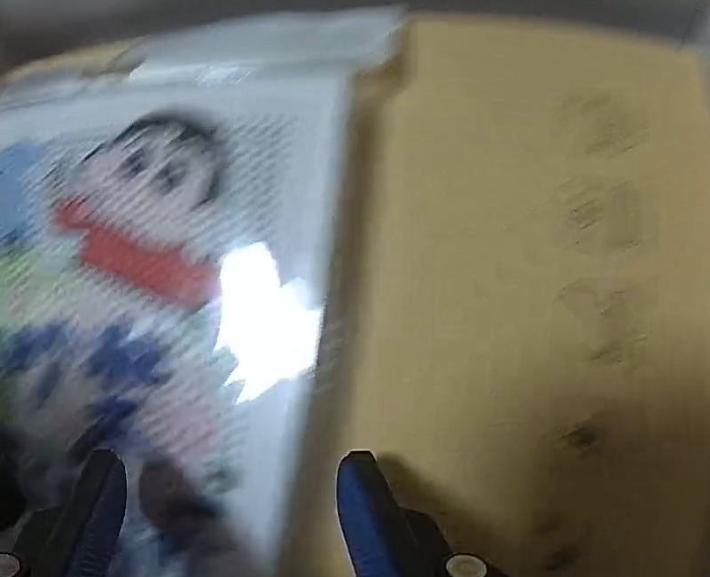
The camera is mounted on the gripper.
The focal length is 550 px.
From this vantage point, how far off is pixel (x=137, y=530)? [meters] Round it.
about 0.12 meters

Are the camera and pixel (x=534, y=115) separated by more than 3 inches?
yes

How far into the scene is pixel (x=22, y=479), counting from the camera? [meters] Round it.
about 0.13 meters

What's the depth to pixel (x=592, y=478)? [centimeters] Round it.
about 12 centimeters

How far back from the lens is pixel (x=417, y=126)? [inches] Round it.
about 6 inches

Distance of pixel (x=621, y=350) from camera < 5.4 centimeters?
no

